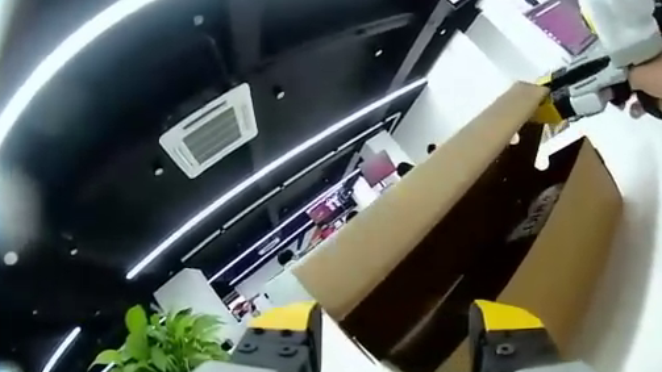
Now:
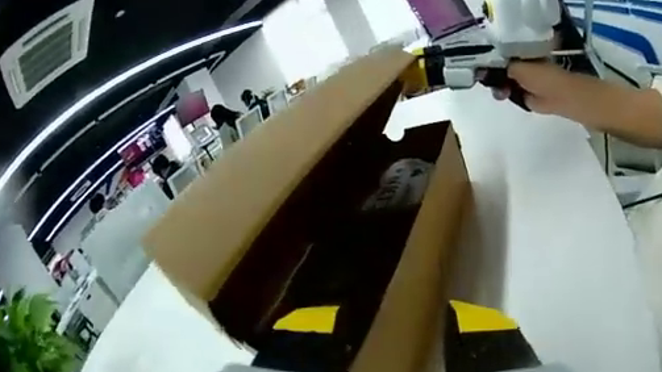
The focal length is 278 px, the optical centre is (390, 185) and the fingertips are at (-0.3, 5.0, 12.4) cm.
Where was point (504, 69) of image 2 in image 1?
[625, 81]
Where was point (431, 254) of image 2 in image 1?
[559, 272]
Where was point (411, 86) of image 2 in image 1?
[549, 121]
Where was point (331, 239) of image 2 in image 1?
[479, 270]
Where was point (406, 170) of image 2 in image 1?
[551, 196]
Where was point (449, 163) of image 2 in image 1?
[587, 179]
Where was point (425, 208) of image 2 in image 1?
[550, 225]
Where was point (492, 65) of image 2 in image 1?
[613, 81]
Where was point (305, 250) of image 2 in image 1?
[454, 281]
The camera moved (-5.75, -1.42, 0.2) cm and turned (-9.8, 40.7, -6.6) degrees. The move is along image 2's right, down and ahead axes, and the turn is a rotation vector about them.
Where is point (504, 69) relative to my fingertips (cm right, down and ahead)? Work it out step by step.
In image 1: (625, 81)
Lens distortion: too large to triangulate
Depth by eye ≈ 25.9 cm
Right of the camera ≈ 12.2 cm
Down from the camera ≈ -12.4 cm
From the fingertips = (right, down, depth) - fingertips = (12.2, -12.4, 25.9) - (-0.3, 5.0, 12.4) = (12.5, -17.4, 13.5) cm
Between the fingers? no
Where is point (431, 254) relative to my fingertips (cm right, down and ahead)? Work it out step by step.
In image 1: (559, 272)
Lens distortion: too large to triangulate
Depth by eye ≈ 21.2 cm
Right of the camera ≈ 3.2 cm
Down from the camera ≈ 5.4 cm
From the fingertips = (right, down, depth) - fingertips = (3.2, 5.4, 21.2) - (-0.3, 5.0, 12.4) = (3.5, 0.4, 8.8) cm
Between the fingers? no
